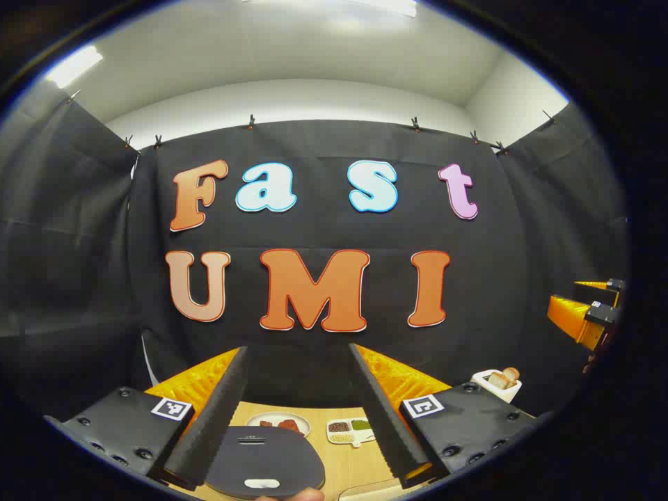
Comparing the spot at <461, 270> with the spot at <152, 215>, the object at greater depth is the spot at <152, 215>.
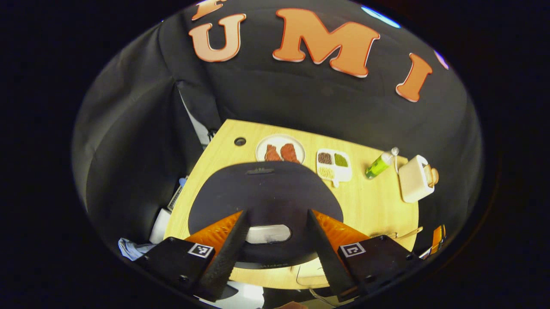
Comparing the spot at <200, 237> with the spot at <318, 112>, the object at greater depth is the spot at <318, 112>.
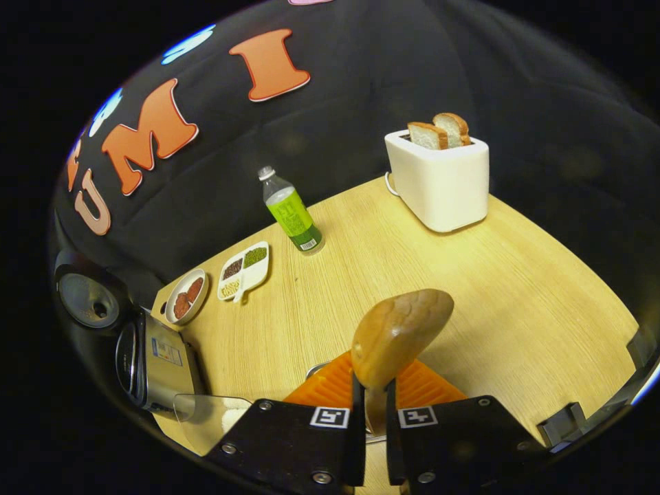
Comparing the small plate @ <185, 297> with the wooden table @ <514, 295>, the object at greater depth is the small plate.
